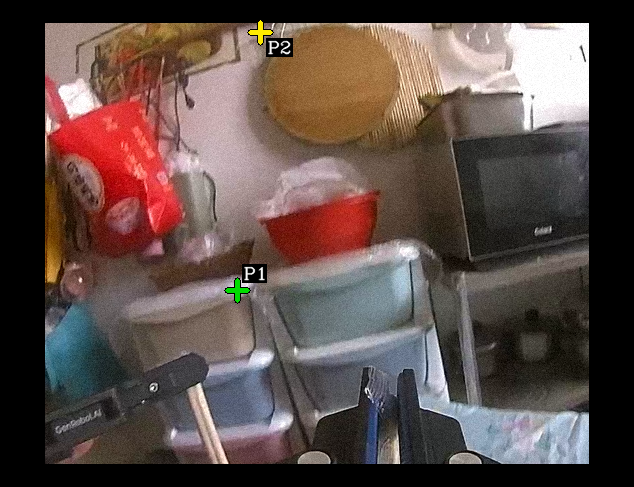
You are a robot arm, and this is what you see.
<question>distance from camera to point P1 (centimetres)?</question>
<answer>84.1</answer>
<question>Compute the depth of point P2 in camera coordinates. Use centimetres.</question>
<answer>111.9</answer>
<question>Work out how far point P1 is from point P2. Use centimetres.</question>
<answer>78.5</answer>
